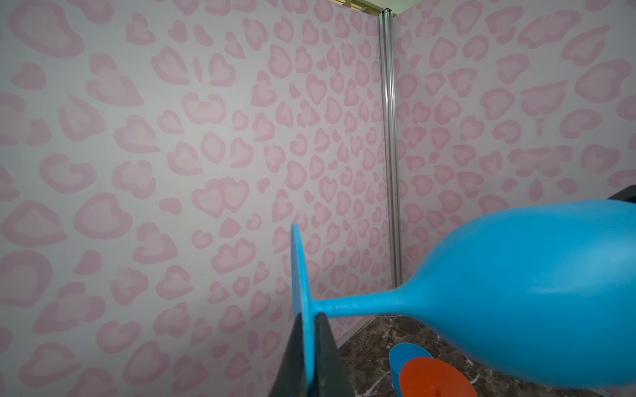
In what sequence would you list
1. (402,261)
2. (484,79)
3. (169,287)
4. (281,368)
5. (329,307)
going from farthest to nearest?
(402,261) > (484,79) > (169,287) > (329,307) > (281,368)

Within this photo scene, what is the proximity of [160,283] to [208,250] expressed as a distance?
98 mm

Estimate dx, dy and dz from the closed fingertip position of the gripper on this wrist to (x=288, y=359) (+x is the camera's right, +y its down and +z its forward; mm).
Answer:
(-6, -5, -26)

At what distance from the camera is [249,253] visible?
526 millimetres

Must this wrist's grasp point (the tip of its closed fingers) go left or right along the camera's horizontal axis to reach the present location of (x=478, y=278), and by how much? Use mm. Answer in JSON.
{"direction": "right", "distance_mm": 75}

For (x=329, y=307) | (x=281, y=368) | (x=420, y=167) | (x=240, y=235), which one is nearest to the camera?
(x=281, y=368)

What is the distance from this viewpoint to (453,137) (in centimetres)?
66.9

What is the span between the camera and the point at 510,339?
88 millimetres

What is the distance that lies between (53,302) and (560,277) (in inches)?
21.98

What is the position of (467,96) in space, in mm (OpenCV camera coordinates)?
(443, -268, 622)

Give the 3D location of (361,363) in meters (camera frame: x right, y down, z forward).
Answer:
(0.147, 0.430, 0.620)

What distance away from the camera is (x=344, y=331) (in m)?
0.74

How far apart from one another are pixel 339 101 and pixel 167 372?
28.95 inches

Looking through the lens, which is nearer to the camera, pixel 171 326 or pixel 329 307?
pixel 329 307

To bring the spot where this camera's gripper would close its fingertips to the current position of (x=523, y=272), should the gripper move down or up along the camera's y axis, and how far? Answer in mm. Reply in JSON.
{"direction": "up", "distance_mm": 23}

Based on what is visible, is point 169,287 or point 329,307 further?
point 169,287

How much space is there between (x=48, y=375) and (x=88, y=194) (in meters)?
0.26

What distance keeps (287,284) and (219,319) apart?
0.18 metres

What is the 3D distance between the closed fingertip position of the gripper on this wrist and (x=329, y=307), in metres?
0.01

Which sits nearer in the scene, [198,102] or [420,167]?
[198,102]

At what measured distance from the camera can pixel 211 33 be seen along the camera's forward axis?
0.45 meters

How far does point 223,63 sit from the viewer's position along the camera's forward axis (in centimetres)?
46.9

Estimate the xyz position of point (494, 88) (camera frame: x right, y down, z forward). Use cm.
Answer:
(48.2, -26.8, 57.6)

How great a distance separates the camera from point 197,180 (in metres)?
0.45

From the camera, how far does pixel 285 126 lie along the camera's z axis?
568 mm

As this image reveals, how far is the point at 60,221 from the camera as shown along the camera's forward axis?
0.34 meters

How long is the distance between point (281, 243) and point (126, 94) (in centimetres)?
41.6
